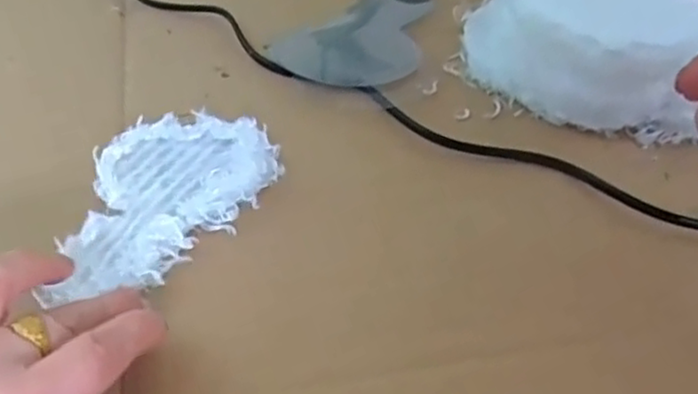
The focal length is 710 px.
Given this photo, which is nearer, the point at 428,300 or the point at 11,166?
the point at 428,300

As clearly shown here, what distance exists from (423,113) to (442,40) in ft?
0.217

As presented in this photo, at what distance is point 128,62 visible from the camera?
0.420 meters

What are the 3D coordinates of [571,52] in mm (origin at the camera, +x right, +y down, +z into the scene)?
(110, -71, 360)

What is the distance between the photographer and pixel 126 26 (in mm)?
439

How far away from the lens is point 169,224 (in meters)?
0.325

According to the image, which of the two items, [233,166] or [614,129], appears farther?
[614,129]

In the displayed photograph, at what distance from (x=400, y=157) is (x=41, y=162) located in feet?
0.626

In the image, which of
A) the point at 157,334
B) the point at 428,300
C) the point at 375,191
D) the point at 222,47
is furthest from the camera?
the point at 222,47

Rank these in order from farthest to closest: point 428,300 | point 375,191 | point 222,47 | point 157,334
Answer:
point 222,47, point 375,191, point 428,300, point 157,334

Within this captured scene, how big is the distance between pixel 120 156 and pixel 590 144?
9.57 inches

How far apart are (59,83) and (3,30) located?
0.203 feet

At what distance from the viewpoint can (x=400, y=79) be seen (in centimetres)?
40.3

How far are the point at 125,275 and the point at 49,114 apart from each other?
0.137 metres

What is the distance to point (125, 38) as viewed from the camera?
1.419 feet

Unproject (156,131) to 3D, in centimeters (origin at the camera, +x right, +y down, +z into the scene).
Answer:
(-10.1, -3.4, 36.6)

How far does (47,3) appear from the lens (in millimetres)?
448

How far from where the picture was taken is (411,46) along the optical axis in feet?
1.369

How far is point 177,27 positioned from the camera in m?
0.436

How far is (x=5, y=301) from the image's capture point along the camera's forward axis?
0.799ft

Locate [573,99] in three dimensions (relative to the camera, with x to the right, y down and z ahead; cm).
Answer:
(11.4, -5.0, 37.1)

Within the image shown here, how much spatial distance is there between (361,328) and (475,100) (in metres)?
0.155

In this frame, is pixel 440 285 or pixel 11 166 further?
pixel 11 166
